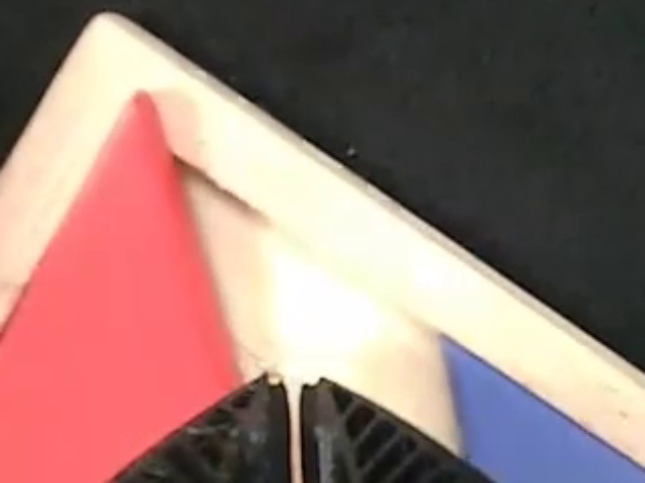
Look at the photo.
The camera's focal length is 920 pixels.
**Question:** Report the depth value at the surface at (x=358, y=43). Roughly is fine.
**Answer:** 13 centimetres

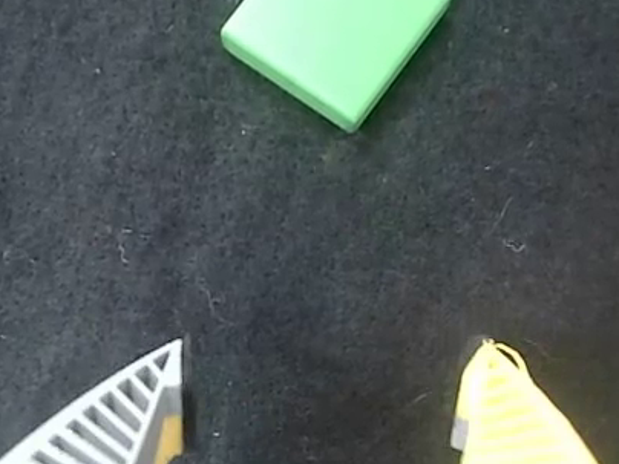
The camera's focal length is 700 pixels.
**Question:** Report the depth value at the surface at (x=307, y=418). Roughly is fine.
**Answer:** 14 centimetres

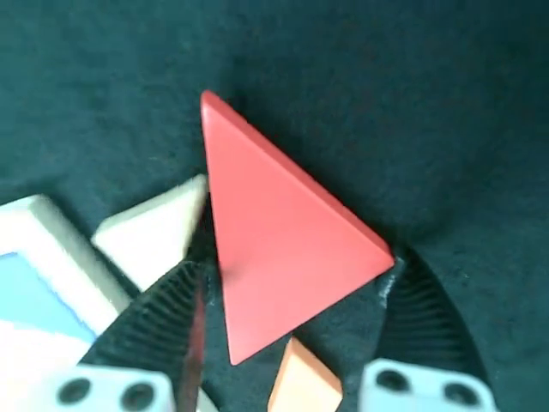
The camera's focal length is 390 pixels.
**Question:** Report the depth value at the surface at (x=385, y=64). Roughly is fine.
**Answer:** 9 centimetres

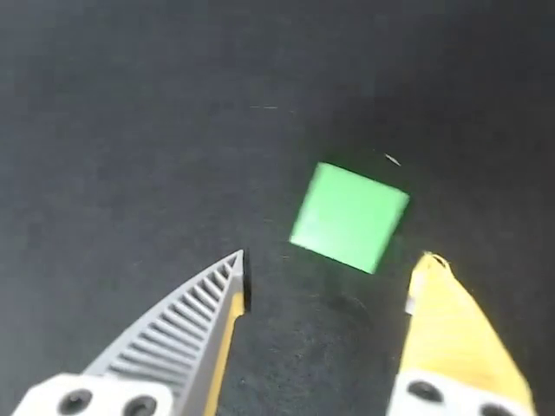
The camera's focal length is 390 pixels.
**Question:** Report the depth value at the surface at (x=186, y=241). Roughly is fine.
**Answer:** 18 centimetres

